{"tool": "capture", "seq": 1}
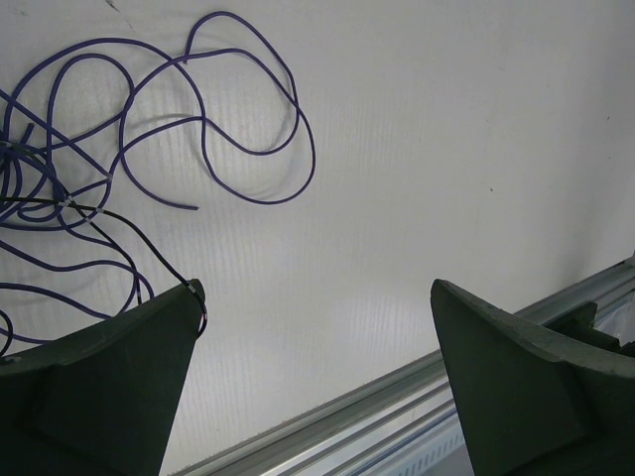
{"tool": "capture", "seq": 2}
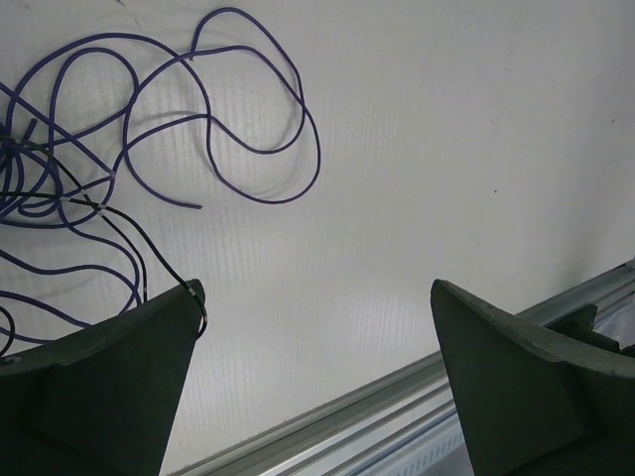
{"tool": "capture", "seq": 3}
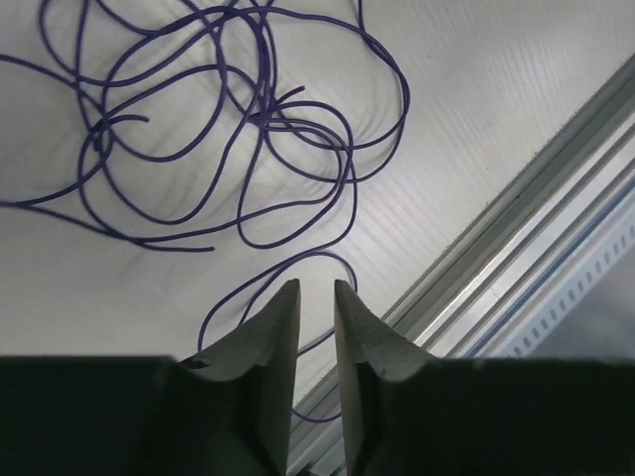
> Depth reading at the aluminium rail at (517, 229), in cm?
around 26.4 centimeters
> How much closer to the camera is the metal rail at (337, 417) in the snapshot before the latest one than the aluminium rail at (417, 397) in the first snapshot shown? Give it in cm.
6.2 centimeters
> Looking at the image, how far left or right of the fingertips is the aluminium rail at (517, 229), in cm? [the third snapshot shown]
14.9 centimeters right
